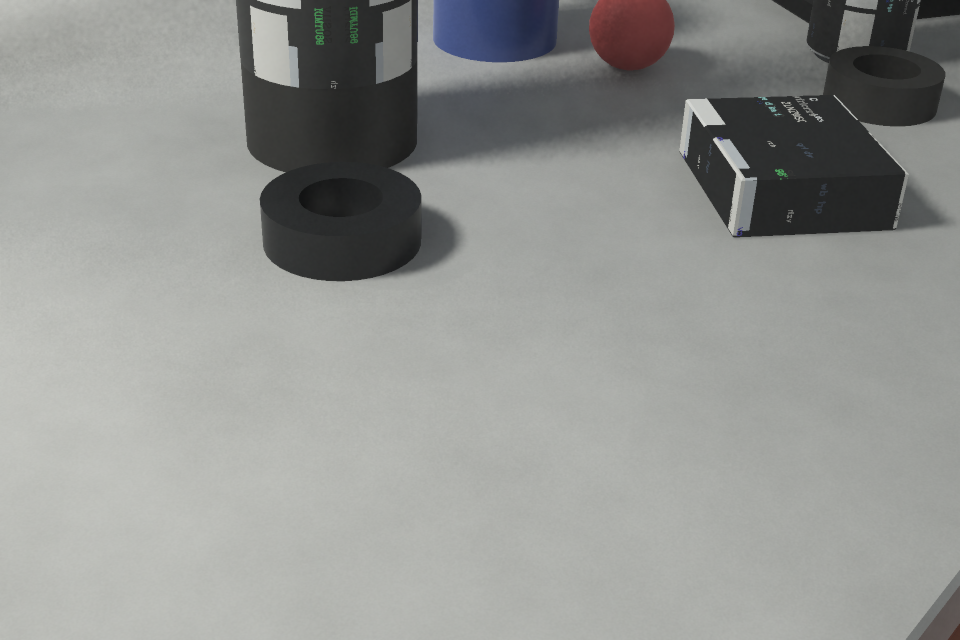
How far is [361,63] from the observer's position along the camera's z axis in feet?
1.709

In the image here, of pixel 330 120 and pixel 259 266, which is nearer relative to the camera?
pixel 259 266

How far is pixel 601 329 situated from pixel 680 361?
1.24 inches

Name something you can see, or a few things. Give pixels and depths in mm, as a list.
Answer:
- ball (631, 32): 628 mm

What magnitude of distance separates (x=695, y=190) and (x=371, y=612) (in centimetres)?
27.5

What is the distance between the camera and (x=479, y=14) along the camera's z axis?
648 mm

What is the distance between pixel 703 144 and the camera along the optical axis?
54.0 centimetres

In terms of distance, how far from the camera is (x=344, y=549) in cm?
35.5

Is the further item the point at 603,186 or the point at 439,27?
the point at 439,27

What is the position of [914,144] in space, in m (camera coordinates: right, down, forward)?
(0.200, -0.081, 0.591)

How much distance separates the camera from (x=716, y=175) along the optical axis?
0.526m

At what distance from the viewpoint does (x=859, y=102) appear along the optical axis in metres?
0.607

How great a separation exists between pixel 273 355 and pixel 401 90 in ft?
0.520

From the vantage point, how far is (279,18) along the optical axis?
0.510 meters

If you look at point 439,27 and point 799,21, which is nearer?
point 439,27

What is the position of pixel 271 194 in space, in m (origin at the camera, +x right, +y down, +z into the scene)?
(-0.079, -0.048, 0.489)

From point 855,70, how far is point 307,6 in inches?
10.64

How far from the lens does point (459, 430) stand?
401 millimetres
